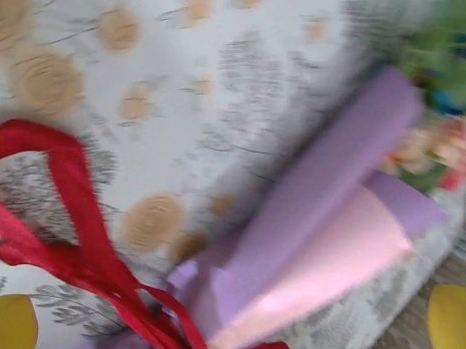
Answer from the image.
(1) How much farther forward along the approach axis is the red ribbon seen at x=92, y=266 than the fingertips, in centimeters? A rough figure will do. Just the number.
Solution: 10
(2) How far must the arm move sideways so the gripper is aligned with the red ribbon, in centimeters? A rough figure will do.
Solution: left by 7
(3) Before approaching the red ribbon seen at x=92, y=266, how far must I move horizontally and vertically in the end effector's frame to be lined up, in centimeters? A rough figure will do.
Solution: left by 7; down by 7
